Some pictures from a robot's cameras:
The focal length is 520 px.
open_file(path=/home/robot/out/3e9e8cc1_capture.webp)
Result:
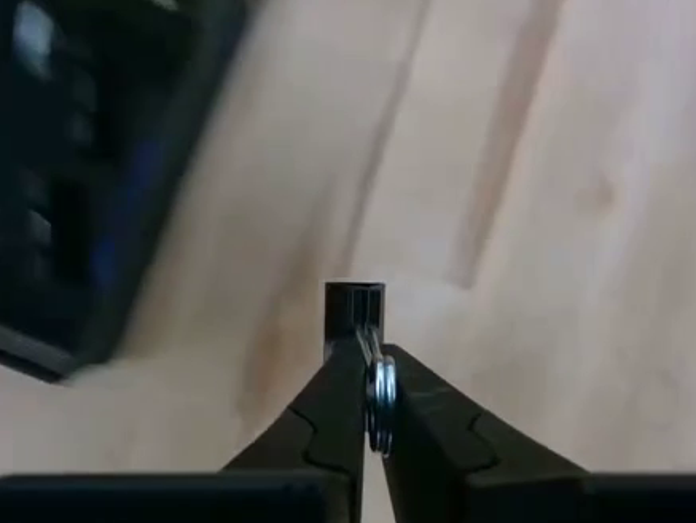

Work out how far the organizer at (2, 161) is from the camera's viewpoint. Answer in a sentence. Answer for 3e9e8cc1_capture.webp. Measured from the camera, the organizer at (2, 161) is 16.7 centimeters away.
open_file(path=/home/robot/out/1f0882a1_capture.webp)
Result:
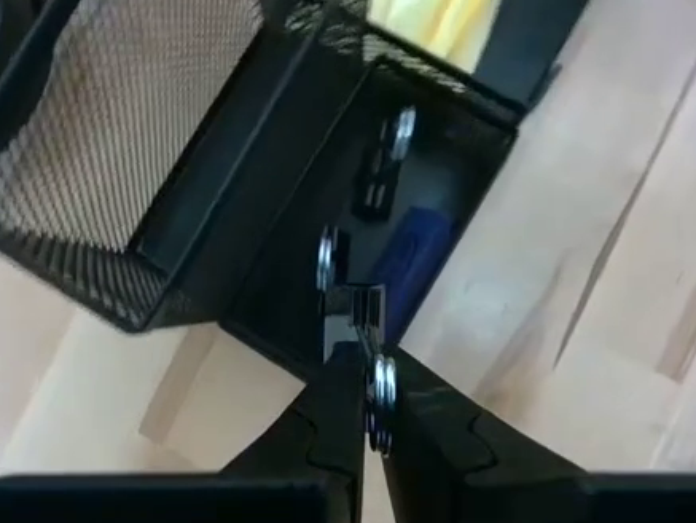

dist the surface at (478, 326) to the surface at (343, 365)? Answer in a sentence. Taking depth into account, the surface at (478, 326) and the surface at (343, 365) are 12.3 centimeters apart.
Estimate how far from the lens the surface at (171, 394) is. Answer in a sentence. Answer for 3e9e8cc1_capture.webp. The surface at (171, 394) has a depth from the camera of 17.2 centimeters.
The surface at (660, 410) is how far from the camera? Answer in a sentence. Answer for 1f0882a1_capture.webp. The camera is separated from the surface at (660, 410) by 19.8 centimeters.
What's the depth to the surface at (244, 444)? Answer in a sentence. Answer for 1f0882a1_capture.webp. The camera sees the surface at (244, 444) at a depth of 20.0 centimeters.
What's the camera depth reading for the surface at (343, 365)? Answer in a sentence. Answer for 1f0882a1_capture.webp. The estimated depth of the surface at (343, 365) from the camera is 9.1 centimeters.
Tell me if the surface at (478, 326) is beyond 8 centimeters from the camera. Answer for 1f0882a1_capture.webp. Yes.
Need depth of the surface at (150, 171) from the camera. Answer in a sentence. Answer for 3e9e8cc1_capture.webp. The estimated depth of the surface at (150, 171) from the camera is 16.3 centimeters.
